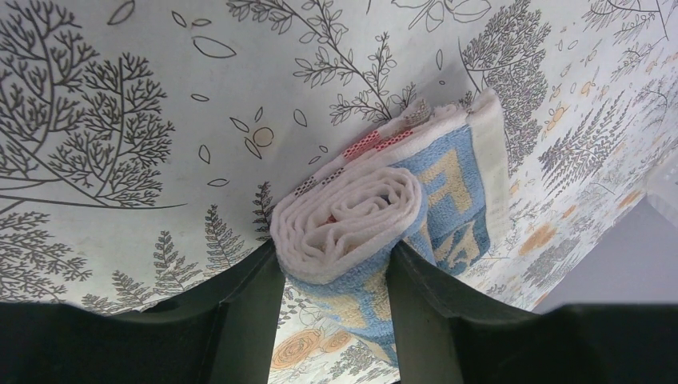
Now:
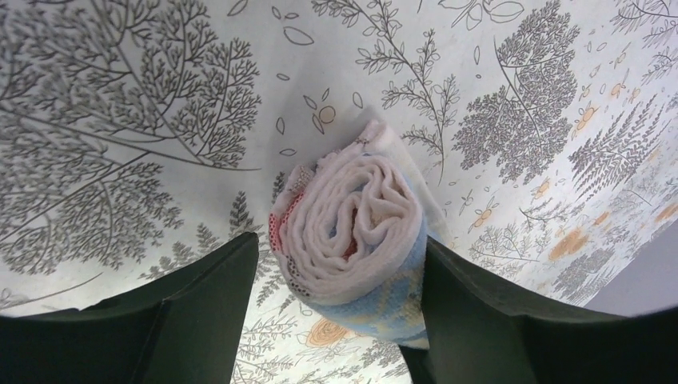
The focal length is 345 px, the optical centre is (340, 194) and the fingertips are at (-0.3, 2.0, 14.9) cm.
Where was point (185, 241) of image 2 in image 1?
[97, 292]
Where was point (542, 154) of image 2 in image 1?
[512, 157]
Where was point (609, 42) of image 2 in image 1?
[581, 40]
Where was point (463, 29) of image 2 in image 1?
[422, 30]
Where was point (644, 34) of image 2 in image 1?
[615, 30]
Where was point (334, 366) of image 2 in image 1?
[301, 382]
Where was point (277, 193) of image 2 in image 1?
[212, 227]
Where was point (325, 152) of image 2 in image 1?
[265, 179]
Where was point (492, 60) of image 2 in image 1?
[457, 64]
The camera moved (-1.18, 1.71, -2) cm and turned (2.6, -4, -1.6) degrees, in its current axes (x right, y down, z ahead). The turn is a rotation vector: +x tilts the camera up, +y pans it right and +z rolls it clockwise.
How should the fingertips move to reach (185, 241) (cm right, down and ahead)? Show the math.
Same point in image 1: (97, 292)
Lens distortion: small
With the camera's turn undone = (97, 292) rotated by (-2.6, 4, 1.6) degrees = (126, 298)
Shift in x = 126 - 185 = -59 px
Pixels from centre = 126 - 340 = -214 px
Depth = (focal length * move right - pixels from centre * move ahead) / shift = (345 * (-1.18) - (-214) * (-2)) / (-59) = (-407.1 - 428) / (-59) = -835.1 / (-59) = 14.2 cm
Right of the camera = (x - centre x) * depth / focal length = (185 - 340) * 14.2 / 345 = -6.4 cm
Down from the camera = (y - centre y) * depth / focal length = (241 - 194) * 14.2 / 345 = 1.9 cm
Offset = (right, down, depth) - fingertips = (-6.4, 1.9, 14.2) - (-0.3, 2.0, 14.9) = (-6.1, -0.1, -0.7) cm
Would closing now pinch that exact spot? no
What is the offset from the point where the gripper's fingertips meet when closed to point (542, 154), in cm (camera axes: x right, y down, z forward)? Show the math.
Same point in image 1: (512, 157)
Lens distortion: small
With the camera's turn undone = (512, 157) rotated by (-2.6, 4, 1.6) degrees = (543, 177)
Shift in y = 177 - 154 = 23 px
Pixels from centre = 177 - 194 = -17 px
Depth = (focal length * move down - pixels from centre * move ahead) / shift = (345 * 1.71 - (-17) * (-2)) / 23 = (589.95 - 34) / 23 = 555.95 / 23 = 24.2 cm
Right of the camera ≈ 14.3 cm
Down from the camera ≈ -2.9 cm
Offset = (right, down, depth) - fingertips = (14.3, -2.9, 24.2) - (-0.3, 2.0, 14.9) = (14.6, -4.9, 9.3) cm
Would closing now pinch that exact spot? no
